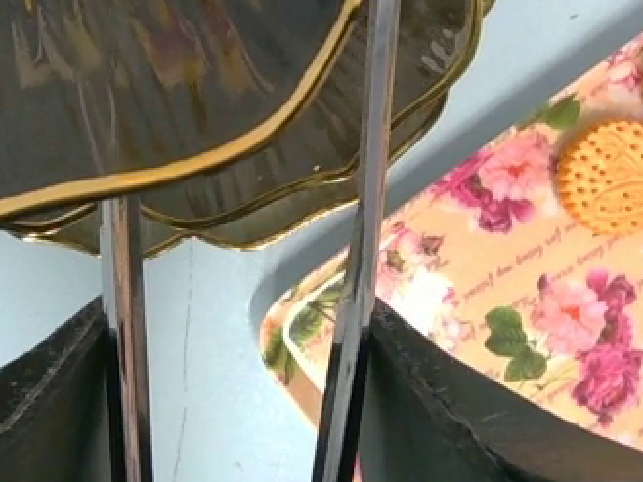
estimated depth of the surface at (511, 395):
9.6 centimeters
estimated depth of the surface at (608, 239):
33.1 centimeters
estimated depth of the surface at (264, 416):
33.3 centimeters
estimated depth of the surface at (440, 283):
32.7 centimeters
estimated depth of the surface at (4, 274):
30.8 centimeters
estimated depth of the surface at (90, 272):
31.2 centimeters
